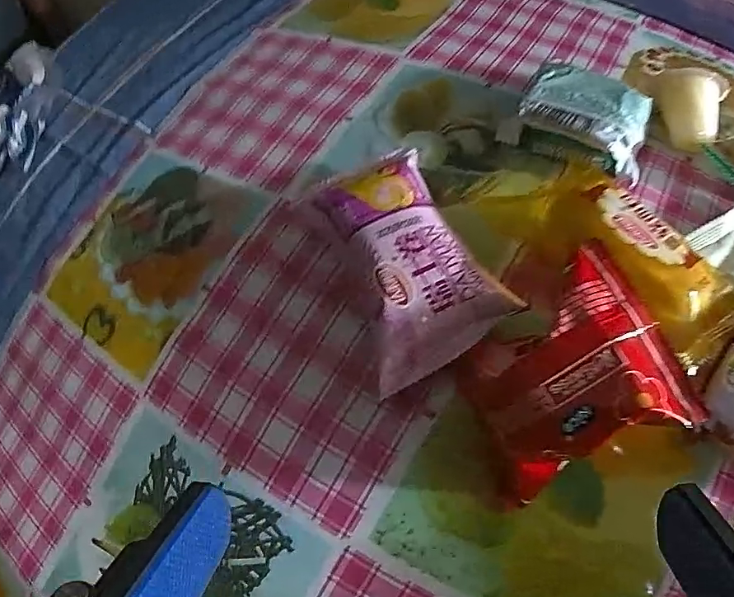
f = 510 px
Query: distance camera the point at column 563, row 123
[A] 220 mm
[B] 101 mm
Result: [A] 220 mm
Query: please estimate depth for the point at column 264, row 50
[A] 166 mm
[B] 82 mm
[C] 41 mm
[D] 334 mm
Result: [D] 334 mm
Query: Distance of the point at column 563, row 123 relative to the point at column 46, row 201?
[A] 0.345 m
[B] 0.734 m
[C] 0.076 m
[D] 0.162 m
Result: [A] 0.345 m
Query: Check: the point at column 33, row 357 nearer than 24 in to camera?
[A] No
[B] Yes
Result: [B] Yes
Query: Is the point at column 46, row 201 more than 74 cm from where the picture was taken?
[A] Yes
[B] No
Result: [B] No
